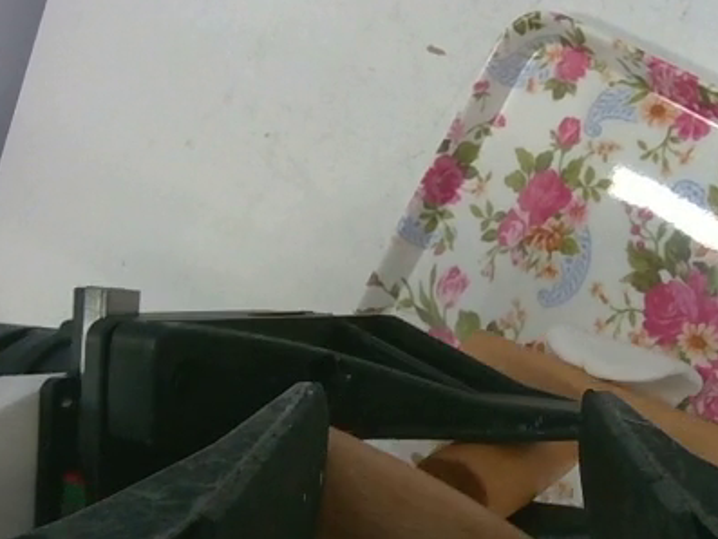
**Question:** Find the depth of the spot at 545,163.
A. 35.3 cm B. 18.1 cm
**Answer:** A. 35.3 cm

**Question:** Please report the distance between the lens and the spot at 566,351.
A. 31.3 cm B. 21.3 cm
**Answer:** A. 31.3 cm

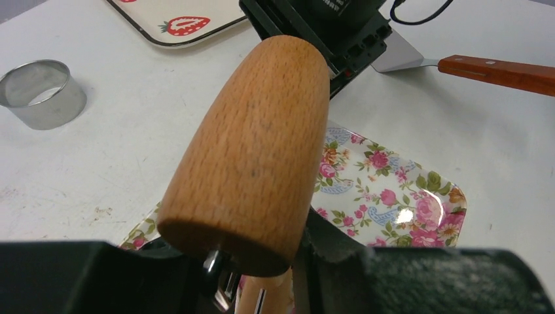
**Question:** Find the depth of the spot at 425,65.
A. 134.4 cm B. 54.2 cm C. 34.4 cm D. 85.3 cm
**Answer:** C. 34.4 cm

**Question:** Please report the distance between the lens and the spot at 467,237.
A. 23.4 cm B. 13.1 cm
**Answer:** A. 23.4 cm

